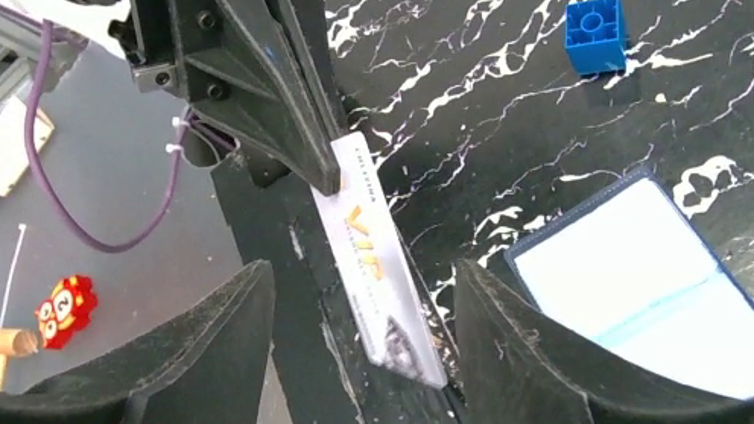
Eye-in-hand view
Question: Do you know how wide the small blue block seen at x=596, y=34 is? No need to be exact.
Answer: Looks like 4 cm.

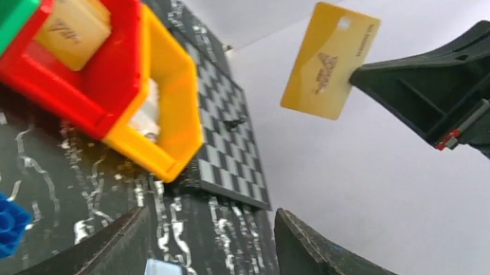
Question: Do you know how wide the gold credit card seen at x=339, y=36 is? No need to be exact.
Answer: Looks like 5 cm.

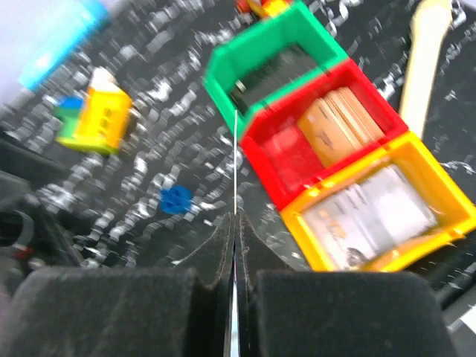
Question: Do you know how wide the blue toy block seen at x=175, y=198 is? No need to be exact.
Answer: Looks like 5 cm.

